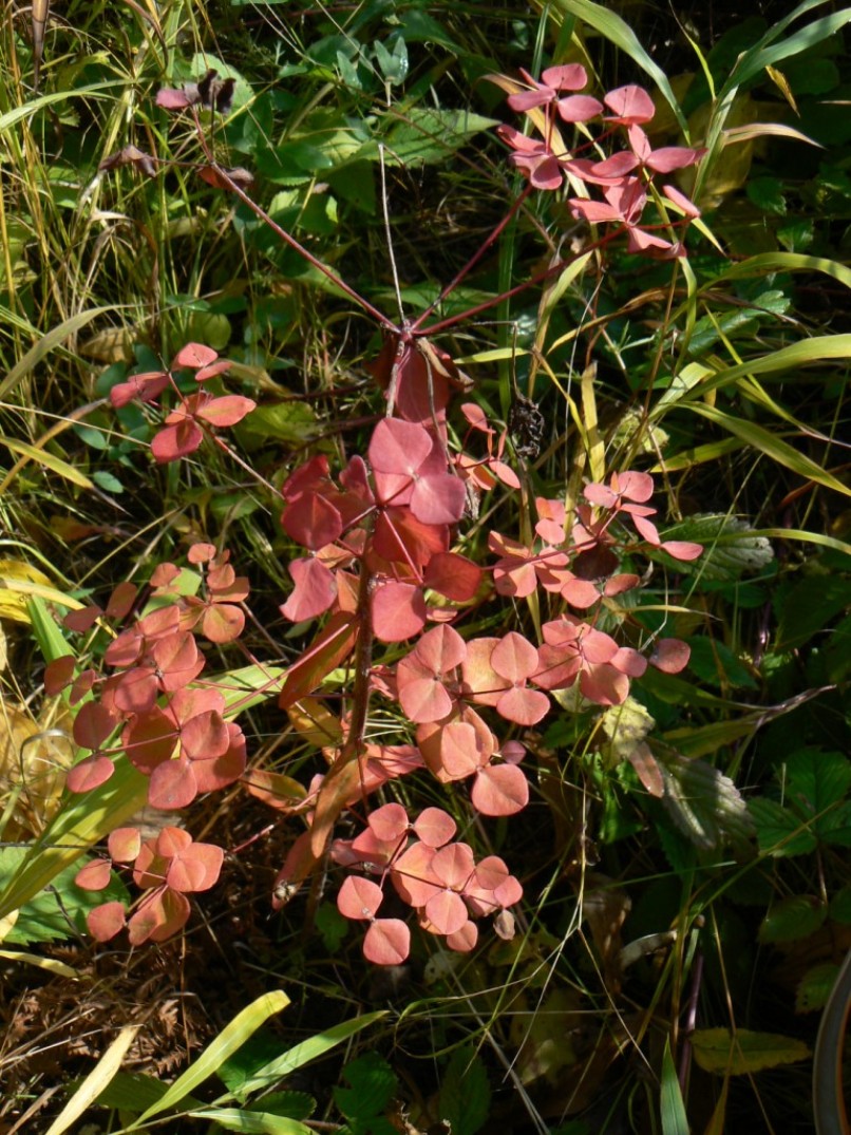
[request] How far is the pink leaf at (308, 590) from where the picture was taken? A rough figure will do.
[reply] 539 mm.
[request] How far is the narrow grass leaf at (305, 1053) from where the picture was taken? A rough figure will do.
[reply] 675 mm.
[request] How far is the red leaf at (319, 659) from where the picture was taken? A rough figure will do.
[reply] 611 mm.
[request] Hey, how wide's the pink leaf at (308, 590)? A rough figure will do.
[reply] 22 mm.
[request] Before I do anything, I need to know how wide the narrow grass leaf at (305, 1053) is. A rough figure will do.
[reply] 8 mm.
